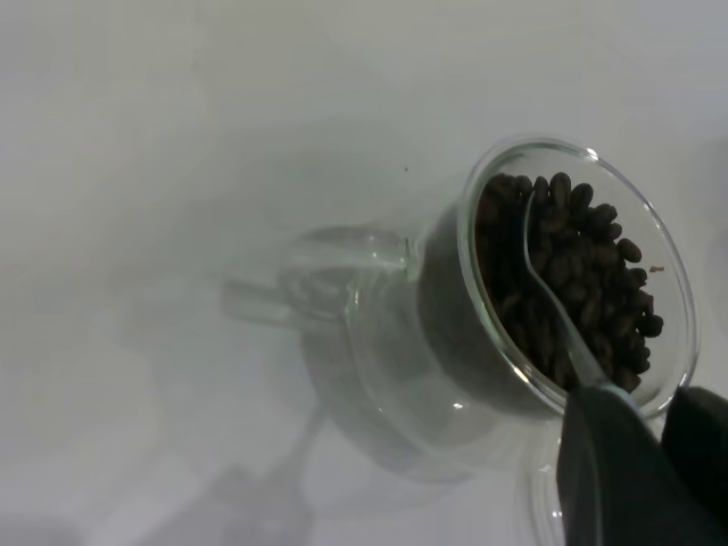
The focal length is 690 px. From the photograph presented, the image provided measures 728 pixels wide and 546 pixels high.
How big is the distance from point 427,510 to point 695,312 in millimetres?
186

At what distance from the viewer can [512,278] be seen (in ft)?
0.663

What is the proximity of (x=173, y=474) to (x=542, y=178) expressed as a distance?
144 millimetres

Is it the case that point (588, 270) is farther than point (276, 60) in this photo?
No

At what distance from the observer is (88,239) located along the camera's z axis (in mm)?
220

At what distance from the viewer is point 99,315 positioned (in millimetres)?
213

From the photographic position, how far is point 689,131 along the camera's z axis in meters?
0.404

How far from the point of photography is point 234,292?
0.236 meters

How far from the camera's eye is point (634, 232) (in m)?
0.231

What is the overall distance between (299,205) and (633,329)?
0.125m

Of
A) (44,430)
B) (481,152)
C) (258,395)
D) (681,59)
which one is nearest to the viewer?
(44,430)

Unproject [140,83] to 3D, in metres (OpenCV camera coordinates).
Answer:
(-0.082, -0.070, 0.249)

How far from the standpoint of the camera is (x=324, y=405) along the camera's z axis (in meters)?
0.237

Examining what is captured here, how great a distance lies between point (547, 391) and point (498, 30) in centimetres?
23.6

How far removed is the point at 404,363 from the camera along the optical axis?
25.6cm

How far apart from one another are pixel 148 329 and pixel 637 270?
0.156m

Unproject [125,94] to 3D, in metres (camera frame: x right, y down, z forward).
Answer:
(-0.086, -0.065, 0.245)

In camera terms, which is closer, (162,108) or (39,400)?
(39,400)

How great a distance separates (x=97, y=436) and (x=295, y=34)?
0.180 metres

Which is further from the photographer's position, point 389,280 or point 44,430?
point 389,280

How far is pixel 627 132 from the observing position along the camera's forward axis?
1.233 feet

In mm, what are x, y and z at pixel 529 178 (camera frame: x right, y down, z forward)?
(49, -32, 219)

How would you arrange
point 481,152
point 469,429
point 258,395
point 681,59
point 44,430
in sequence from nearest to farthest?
point 44,430 → point 258,395 → point 469,429 → point 481,152 → point 681,59
